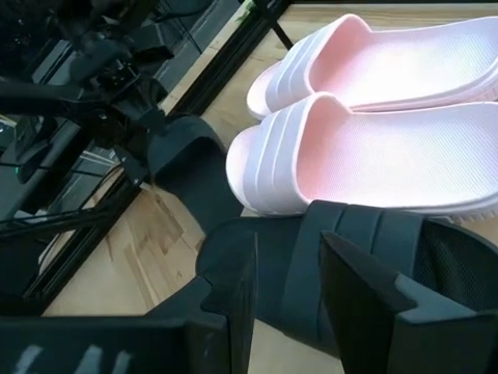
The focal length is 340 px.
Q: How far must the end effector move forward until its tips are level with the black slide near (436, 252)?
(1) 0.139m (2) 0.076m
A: (2)
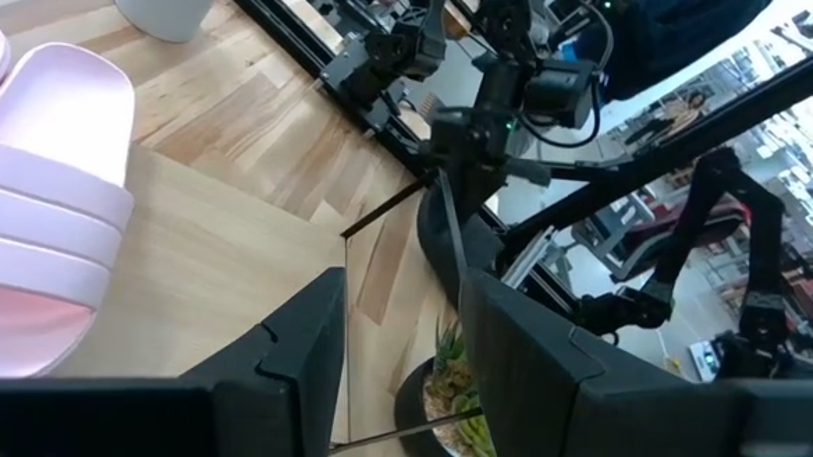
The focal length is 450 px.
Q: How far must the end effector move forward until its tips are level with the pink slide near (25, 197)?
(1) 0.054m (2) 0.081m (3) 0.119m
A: (3)
